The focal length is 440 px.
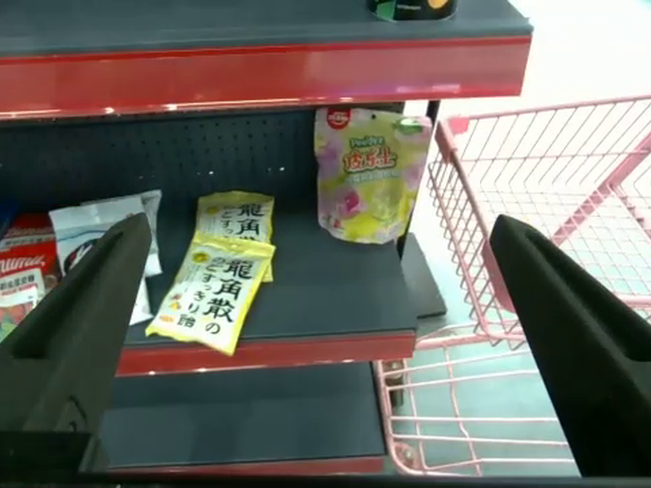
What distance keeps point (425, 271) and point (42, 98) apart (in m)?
1.134

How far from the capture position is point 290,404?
94.7 cm

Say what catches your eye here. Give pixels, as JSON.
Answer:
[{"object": "pink cart", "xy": [612, 110]}]

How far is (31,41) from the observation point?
284 millimetres

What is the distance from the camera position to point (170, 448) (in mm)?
880

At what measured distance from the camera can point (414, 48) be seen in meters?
0.315

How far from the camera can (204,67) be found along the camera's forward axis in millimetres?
300

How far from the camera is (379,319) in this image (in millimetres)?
648

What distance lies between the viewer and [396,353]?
0.655 metres

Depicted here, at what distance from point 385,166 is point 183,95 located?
41.0 centimetres

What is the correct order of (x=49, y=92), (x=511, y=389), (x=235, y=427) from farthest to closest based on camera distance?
(x=511, y=389) > (x=235, y=427) > (x=49, y=92)

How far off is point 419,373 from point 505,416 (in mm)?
205

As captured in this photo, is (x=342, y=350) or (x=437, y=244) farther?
(x=437, y=244)

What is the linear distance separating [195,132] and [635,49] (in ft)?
8.463

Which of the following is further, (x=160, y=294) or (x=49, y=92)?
(x=160, y=294)

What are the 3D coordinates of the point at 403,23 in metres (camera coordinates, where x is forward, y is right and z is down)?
(0.320, 0.054, -0.155)

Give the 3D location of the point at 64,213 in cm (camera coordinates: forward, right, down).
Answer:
(66.0, -40.6, -4.7)

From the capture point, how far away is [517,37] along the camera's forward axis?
1.054 feet
